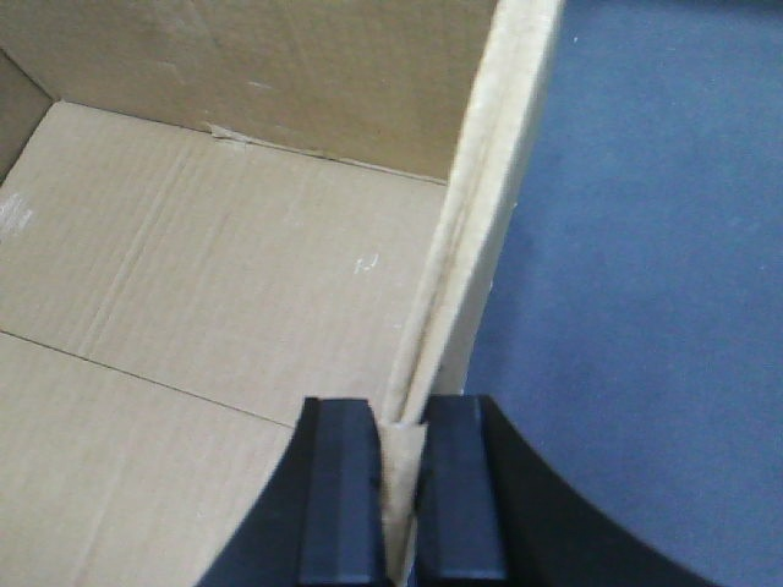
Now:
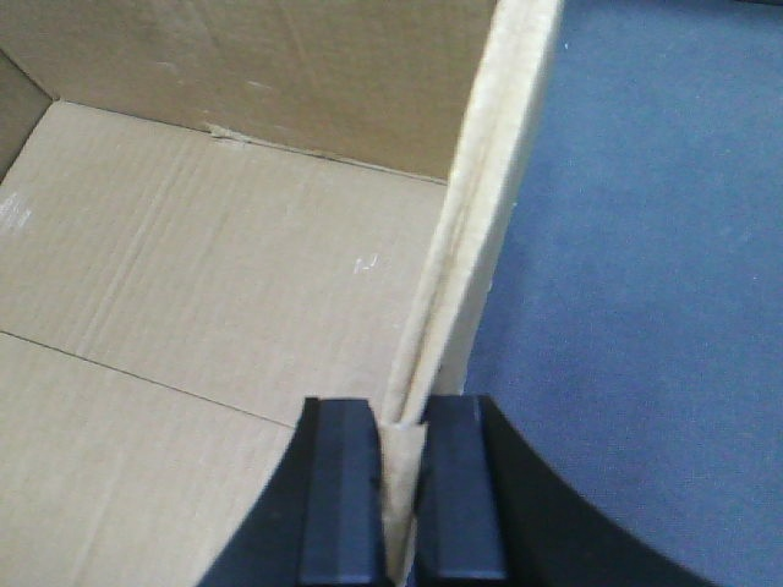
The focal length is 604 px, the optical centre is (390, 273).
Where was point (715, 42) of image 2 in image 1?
[724, 35]
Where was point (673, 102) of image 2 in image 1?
[682, 94]
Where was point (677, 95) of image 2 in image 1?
[686, 88]
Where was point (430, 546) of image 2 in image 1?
on the gripper
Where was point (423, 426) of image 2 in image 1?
on the gripper
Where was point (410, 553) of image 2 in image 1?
on the gripper
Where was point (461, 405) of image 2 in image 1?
on the gripper
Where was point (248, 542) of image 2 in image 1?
on the gripper
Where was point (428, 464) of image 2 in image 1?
on the gripper
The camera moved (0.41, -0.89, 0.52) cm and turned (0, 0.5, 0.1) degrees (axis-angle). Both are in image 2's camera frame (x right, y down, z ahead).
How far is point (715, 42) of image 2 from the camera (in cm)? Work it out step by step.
In image 1: (724, 35)
Lens distortion: small
Corrected for the turn = (724, 35) rotated by (0, -0.5, -0.1) degrees = (717, 36)
Parallax in y = 36 - 42 = -6 px, too small to triangulate
Depth ≈ 67.8 cm
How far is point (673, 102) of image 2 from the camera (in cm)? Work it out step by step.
In image 1: (682, 94)
Lens distortion: small
Corrected for the turn = (682, 94) rotated by (0, -0.5, -0.1) degrees = (675, 94)
Parallax in y = 94 - 102 = -8 px, too small to triangulate
Depth ≈ 64.4 cm
